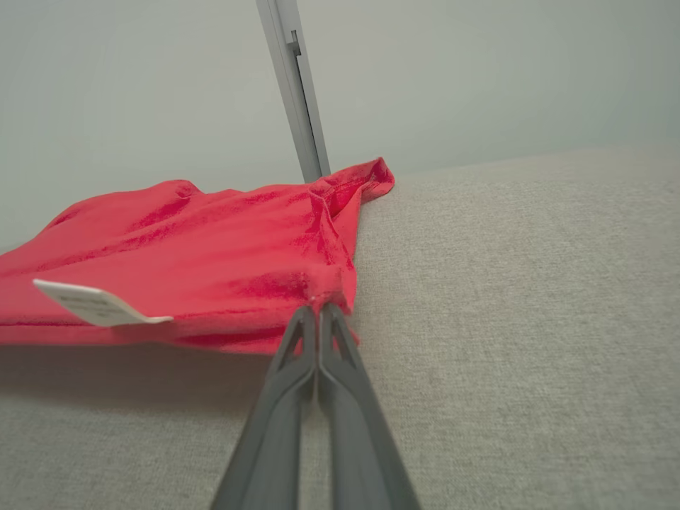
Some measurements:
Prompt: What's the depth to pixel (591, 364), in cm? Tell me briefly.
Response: Around 15.8 centimetres.

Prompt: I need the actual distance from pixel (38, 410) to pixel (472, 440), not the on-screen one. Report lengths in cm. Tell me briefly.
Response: 23.4 centimetres or so.

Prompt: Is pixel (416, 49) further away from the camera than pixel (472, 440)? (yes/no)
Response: Yes.

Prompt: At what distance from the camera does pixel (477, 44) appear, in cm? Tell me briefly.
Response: It's roughly 56.1 centimetres from the lens.

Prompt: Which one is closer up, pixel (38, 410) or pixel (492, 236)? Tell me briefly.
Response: pixel (38, 410)

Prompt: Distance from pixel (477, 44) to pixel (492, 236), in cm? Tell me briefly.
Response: approx 44.6 centimetres

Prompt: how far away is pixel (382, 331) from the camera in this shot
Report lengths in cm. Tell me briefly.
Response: Approximately 19.0 centimetres.

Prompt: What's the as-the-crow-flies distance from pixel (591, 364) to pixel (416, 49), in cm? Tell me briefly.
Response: My estimate is 55.3 centimetres.

